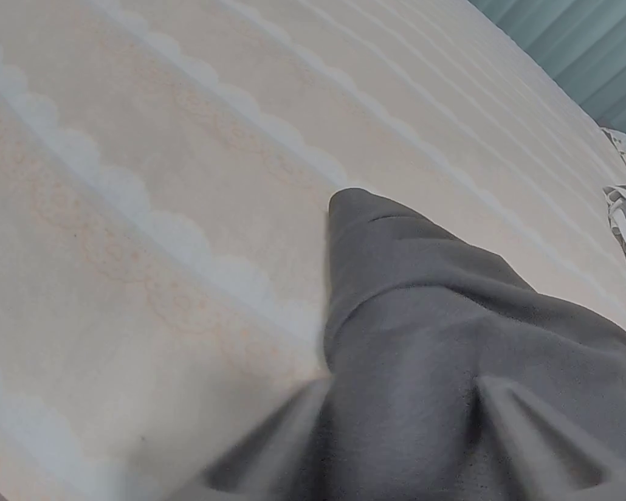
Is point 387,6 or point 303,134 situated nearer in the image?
point 303,134

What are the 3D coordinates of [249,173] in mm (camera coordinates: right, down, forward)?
(-29, -33, 139)

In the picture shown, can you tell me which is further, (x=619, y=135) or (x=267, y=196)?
(x=619, y=135)

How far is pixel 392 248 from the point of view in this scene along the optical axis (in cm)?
13.5

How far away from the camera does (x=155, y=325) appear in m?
0.100

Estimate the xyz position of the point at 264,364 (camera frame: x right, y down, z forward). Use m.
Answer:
(-0.017, 0.038, 0.107)

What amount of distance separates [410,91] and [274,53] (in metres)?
0.118

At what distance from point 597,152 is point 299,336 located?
859 mm

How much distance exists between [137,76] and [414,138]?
0.170m

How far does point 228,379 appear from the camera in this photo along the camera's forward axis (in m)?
0.101

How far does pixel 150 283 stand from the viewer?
0.105m

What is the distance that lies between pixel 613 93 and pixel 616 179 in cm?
100.2

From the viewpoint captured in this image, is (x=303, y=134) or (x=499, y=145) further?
(x=499, y=145)

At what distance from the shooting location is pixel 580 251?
243 millimetres

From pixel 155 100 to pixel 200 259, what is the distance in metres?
0.081

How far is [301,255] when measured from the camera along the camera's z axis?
13.1 centimetres

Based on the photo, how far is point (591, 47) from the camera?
87.4cm

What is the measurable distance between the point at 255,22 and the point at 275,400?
0.223 metres

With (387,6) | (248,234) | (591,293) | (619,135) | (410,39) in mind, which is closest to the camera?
(248,234)

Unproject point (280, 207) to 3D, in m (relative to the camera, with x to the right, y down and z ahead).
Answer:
(-0.014, -0.018, 0.138)

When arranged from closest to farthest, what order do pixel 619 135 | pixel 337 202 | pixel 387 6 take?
pixel 337 202, pixel 387 6, pixel 619 135

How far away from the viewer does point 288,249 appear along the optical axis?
130 mm

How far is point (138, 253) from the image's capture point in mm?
108
